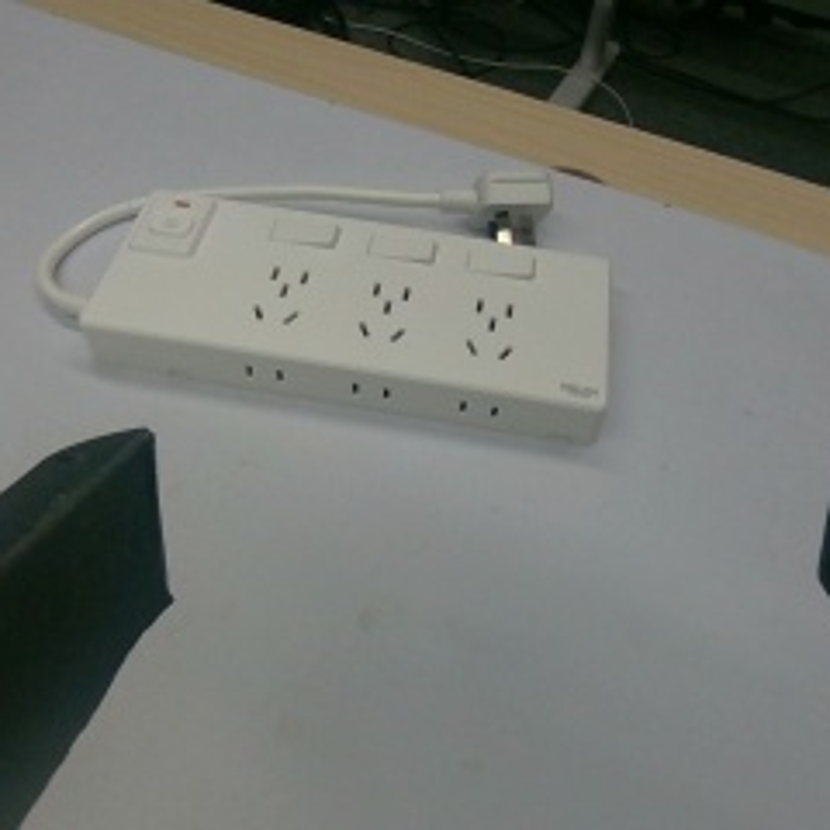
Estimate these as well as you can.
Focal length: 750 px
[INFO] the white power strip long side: 0.210 m
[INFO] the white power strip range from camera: 0.310 m
